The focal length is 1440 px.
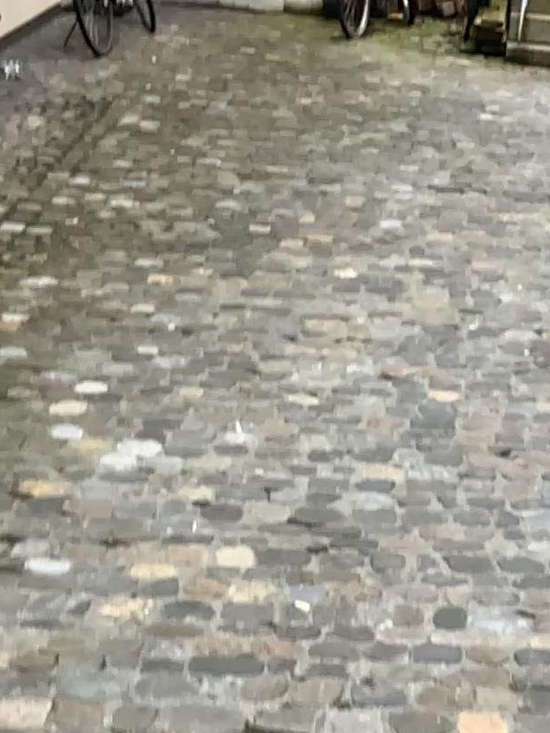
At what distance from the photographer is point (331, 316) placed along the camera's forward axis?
4.76 metres

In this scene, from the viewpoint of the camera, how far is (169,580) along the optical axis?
311 cm

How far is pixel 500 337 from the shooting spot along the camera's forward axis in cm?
462

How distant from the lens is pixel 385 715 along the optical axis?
2.64 m

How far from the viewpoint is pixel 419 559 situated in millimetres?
3209

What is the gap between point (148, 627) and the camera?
293 centimetres

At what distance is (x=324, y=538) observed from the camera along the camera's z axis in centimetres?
329
